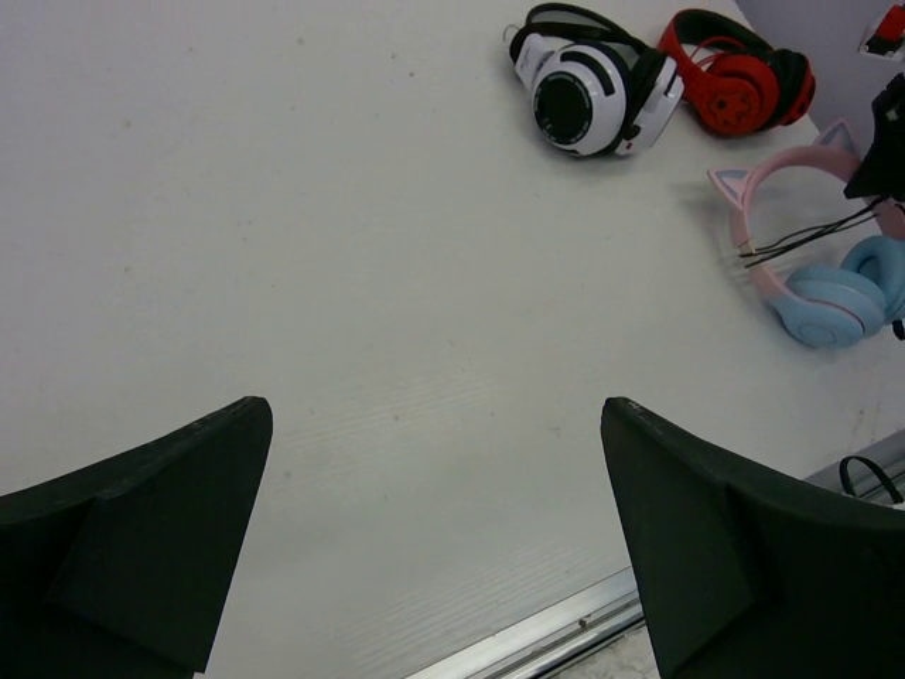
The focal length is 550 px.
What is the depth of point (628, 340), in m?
0.50
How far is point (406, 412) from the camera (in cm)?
41.6
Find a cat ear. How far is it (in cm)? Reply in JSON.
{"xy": [730, 180], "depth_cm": 55.9}
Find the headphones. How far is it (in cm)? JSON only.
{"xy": [598, 105], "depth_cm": 48.6}
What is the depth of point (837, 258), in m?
0.62
